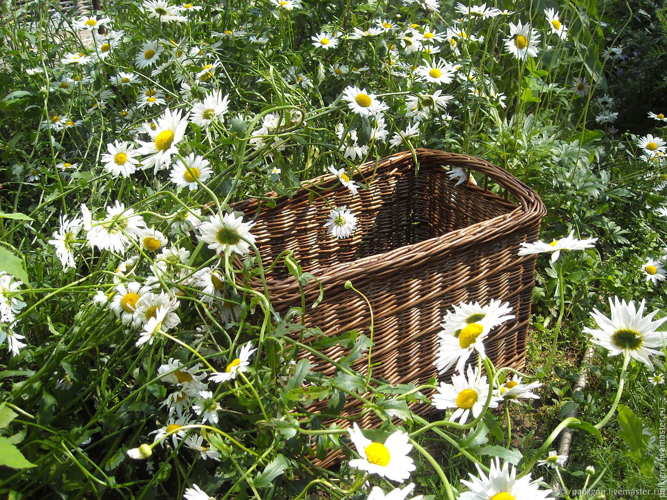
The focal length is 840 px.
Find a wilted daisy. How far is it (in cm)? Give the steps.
Pixel: (557, 246)
Edges: (519, 250), (597, 240)
Size in the image = √((597 - 519)² + (250 - 240)²) = 79 px
True size ≈ 9.2 cm
Distance from the camera = focal length × true size / size in the image = 840 × 9.2 / 79 = 97.8 cm
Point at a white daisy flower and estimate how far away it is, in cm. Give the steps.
Pixel: (464, 395)
Edges: (432, 403), (489, 388)
Size in the image = √((489 - 432)² + (403 - 388)²) = 59 px
True size ≈ 6.1 cm
Distance from the camera = focal length × true size / size in the image = 840 × 6.1 / 59 = 86.8 cm
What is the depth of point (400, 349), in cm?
109.5
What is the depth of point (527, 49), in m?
1.331
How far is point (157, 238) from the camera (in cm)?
103.0
